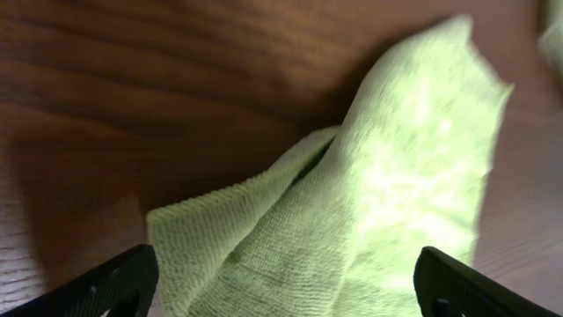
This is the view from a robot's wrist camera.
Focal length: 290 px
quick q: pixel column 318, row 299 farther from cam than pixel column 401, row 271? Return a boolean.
false
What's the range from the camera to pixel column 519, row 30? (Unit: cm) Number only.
32.2
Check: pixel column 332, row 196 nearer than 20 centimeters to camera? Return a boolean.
true
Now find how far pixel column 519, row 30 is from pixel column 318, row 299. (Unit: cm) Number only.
37.5
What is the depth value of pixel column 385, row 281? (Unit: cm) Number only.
20.0
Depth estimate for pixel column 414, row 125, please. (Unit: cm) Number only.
19.6
